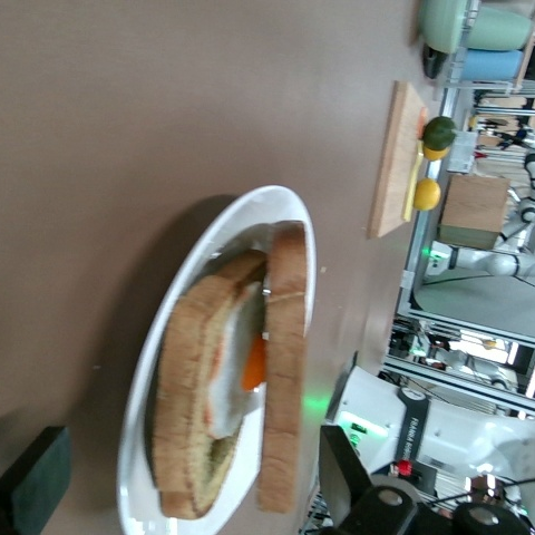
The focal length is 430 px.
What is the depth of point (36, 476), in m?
0.125
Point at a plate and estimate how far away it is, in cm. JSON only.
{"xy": [271, 206], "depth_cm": 25.7}
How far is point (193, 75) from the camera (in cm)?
20.4
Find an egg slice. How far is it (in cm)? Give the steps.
Pixel: (226, 400)
Opposite edges: (220, 438), (249, 284)
Apparent size = √((249 - 220)² + (438 - 284)²) = 157 px
Actual size ≈ 8.5 cm
Distance = focal length · actual size / apparent size = 430 · 8.5 / 157 = 23.3 cm
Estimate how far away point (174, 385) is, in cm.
18.7
